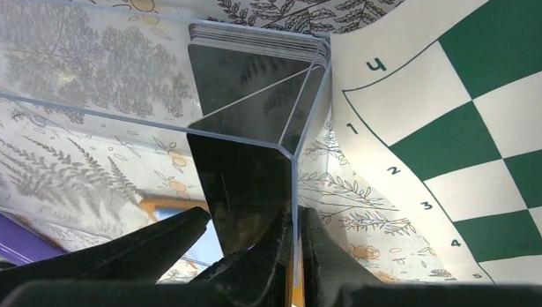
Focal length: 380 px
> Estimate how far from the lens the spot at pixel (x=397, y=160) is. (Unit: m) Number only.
0.176
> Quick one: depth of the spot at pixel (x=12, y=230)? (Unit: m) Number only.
0.403
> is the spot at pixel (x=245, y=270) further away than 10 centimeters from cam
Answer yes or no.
no
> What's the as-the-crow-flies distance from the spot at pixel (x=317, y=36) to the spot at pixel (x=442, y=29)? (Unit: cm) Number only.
4.8
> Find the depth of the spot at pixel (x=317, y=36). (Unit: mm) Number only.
147
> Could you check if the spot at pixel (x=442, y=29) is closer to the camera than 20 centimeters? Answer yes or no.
yes
